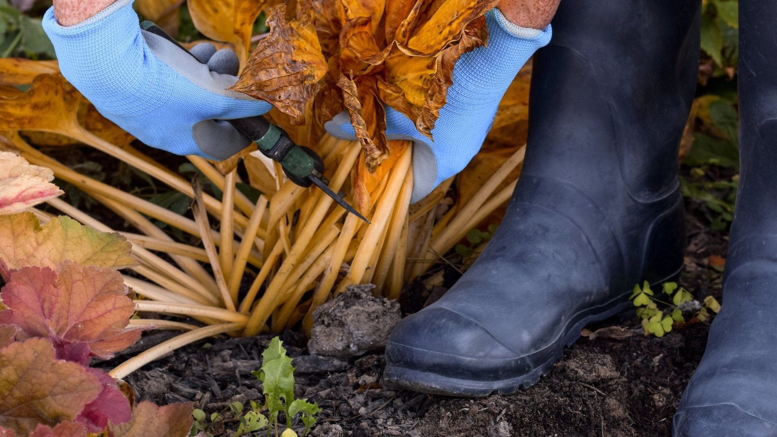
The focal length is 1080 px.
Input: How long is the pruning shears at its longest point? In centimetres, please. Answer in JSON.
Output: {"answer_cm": 21.3}
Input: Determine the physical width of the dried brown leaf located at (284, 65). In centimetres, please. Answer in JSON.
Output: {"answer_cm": 6.6}
